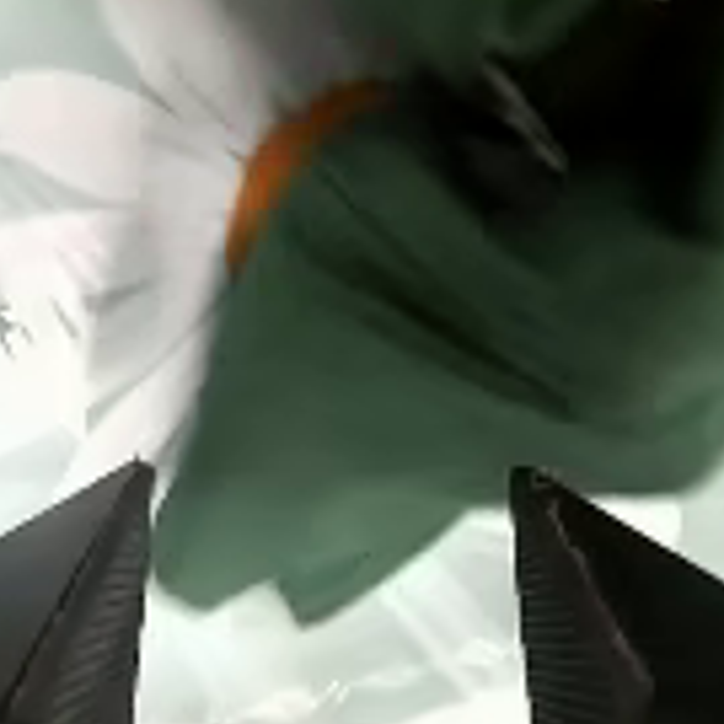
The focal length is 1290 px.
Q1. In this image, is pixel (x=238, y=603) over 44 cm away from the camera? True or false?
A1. False.

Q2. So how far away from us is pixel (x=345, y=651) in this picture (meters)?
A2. The camera is 0.276 m from pixel (x=345, y=651).

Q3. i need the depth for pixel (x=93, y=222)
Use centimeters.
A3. Around 16.4 cm.

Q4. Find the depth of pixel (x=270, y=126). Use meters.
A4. Estimated at 0.175 m.

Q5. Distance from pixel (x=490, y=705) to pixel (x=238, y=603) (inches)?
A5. The distance is about 5.1 in.

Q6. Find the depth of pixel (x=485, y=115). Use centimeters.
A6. 18.5 cm from the camera.

